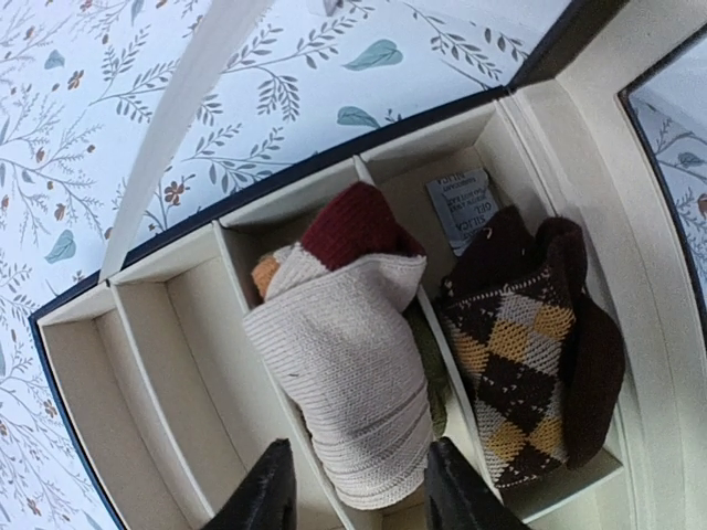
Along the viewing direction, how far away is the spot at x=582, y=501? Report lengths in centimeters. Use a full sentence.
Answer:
The distance from the camera to the spot at x=582, y=501 is 15.3 centimeters.
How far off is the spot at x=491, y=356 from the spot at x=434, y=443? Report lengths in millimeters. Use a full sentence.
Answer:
Between the spot at x=434, y=443 and the spot at x=491, y=356, the distance is 40 millimeters.
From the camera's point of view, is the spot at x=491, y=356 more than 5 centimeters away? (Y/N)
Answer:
Y
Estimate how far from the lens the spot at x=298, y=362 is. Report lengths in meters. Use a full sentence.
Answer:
The spot at x=298, y=362 appears at a camera distance of 0.115 meters.
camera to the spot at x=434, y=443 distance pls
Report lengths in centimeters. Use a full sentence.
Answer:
The distance from the camera to the spot at x=434, y=443 is 8.6 centimeters.
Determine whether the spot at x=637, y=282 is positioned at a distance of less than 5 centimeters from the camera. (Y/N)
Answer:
N
